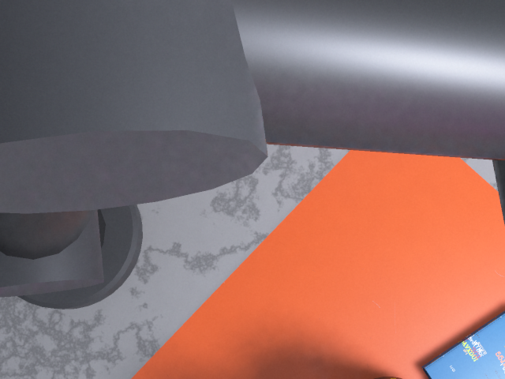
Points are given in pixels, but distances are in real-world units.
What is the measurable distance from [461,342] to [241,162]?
501 mm

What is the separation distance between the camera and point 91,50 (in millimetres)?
176

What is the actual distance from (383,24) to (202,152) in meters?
0.068

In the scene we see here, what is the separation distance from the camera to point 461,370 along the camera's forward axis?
2.169 feet

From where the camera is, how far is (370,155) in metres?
0.710

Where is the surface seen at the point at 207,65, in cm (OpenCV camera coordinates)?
(-1.2, -3.2, 19.3)

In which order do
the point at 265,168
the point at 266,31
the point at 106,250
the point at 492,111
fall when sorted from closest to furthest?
the point at 266,31 < the point at 492,111 < the point at 106,250 < the point at 265,168

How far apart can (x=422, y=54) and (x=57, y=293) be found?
0.495m

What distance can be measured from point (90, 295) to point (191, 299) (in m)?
0.091

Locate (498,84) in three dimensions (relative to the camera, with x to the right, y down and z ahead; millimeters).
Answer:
(80, -34, 245)

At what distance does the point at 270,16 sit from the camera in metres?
0.213

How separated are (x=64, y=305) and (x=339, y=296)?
0.801ft

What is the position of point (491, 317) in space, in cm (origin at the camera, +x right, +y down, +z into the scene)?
(21.5, 11.6, 68.3)

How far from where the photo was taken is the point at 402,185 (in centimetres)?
70.5

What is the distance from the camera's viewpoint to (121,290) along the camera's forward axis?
0.690m

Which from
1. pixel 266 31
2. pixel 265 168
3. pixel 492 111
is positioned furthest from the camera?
pixel 265 168

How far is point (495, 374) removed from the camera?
660 millimetres

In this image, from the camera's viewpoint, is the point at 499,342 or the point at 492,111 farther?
the point at 499,342

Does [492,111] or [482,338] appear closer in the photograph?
[492,111]

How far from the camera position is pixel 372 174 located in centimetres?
70.7

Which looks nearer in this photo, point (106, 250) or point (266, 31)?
point (266, 31)

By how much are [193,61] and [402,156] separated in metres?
0.543

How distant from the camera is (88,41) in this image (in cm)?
17.7
